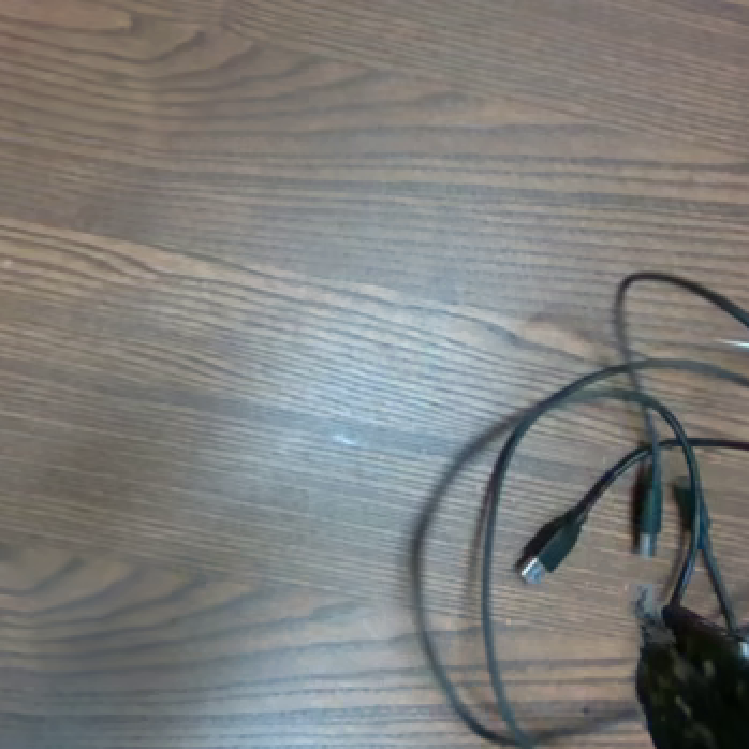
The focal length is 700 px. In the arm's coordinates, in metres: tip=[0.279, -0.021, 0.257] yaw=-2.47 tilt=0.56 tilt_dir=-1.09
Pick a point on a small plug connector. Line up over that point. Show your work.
Small plug connector: at (550, 546)
Going straight down, the gripper lands at: (246, 501)
Error right in the picture ≈ 0.161 m
Error up in the picture ≈ -0.022 m
Picture right, in the arm's axes = (cos(yaw), sin(yaw)) = (cos(-2.47), sin(-2.47)) = (-0.783, -0.622)
Picture up, in the arm's axes = (-sin(yaw), cos(yaw)) = (0.622, -0.783)
Move = error right × picture right + error up × picture up = 0.161 × (-0.783, -0.622) + (-0.022) × (0.622, -0.783) = (-0.140, -0.083) m
Target = tip + move = (0.279, -0.021) + (-0.140, -0.083) = (0.139, -0.104) m
Distance to move = √((-0.140)² + (-0.083)²) = 0.163 m
Lined up to begin with (within 0.02 m)? 0.163 ≥ 0.02, so no
